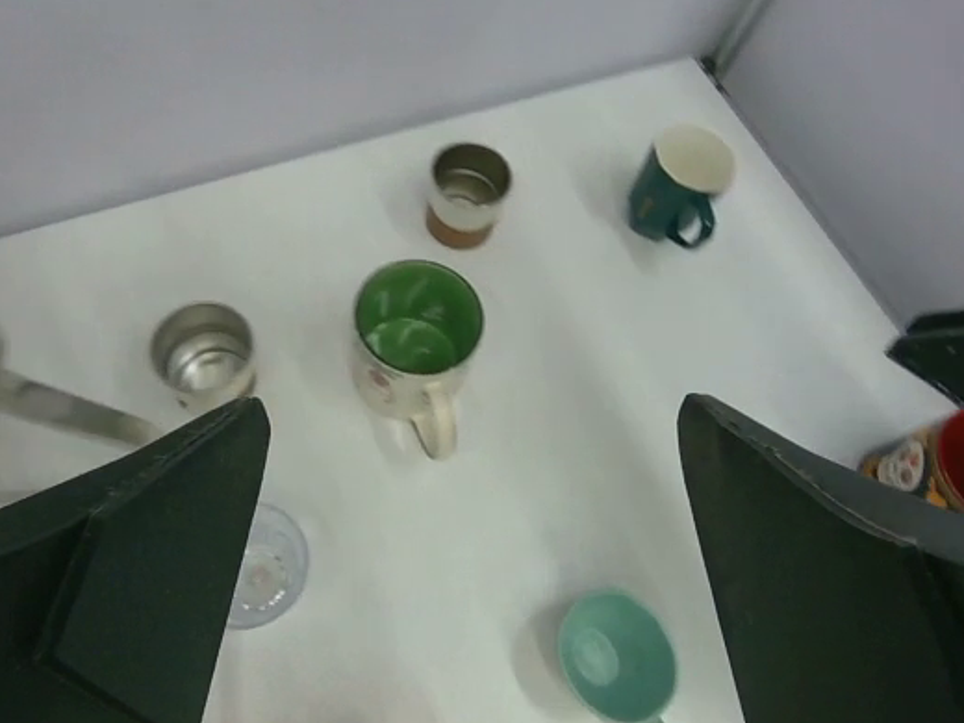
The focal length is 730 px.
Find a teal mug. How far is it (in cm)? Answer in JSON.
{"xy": [614, 646], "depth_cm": 57.2}
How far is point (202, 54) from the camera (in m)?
0.593
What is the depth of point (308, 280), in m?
0.691
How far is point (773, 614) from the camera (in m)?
0.104
